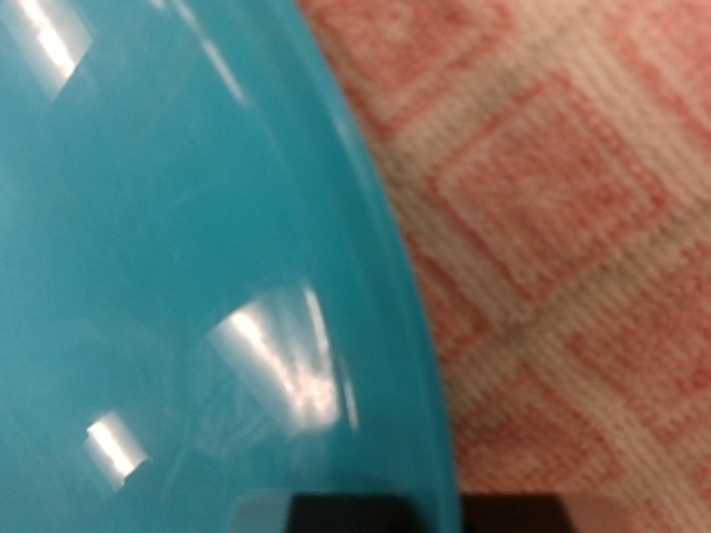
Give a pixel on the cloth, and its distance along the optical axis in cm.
(578, 245), 7.0 centimeters
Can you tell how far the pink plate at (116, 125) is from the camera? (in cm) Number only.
No pink plate in this image.
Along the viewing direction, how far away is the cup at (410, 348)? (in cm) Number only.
Cup not visible.
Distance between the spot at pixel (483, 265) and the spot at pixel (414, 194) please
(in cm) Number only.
1.1
